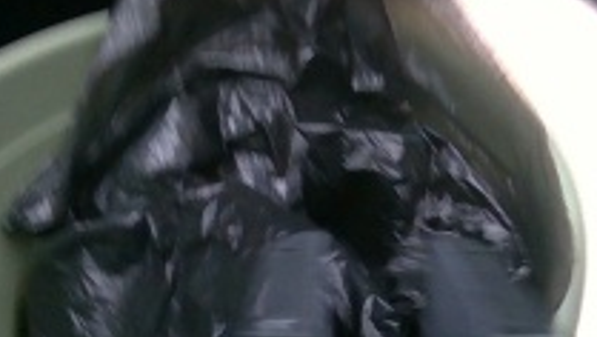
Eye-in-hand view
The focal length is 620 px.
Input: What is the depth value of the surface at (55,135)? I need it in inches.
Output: 10.0
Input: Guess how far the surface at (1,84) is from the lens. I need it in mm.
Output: 234
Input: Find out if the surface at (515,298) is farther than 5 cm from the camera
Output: Yes.
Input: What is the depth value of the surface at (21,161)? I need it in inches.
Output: 9.7
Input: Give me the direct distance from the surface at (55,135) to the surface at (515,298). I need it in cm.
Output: 21.8
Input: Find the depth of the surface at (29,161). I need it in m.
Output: 0.249
